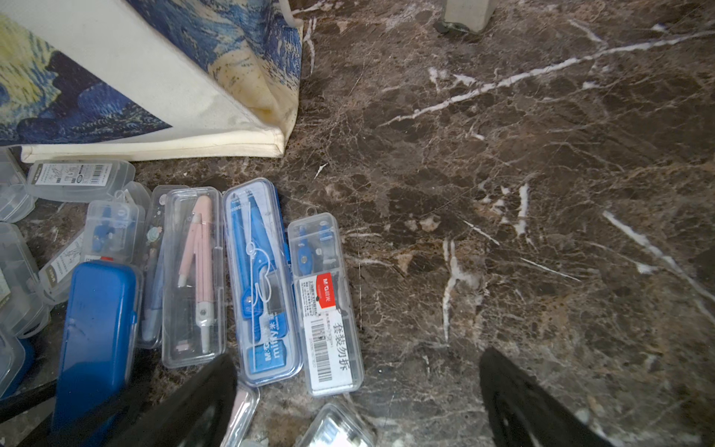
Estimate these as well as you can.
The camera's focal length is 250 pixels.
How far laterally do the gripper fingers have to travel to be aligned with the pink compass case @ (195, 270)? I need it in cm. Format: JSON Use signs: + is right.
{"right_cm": -14.1}

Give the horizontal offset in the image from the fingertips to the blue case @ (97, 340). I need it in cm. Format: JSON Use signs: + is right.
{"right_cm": -20.4}

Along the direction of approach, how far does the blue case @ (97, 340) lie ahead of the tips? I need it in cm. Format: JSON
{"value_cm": 7.2}

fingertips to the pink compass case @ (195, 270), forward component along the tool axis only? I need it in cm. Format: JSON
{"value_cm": 11.2}

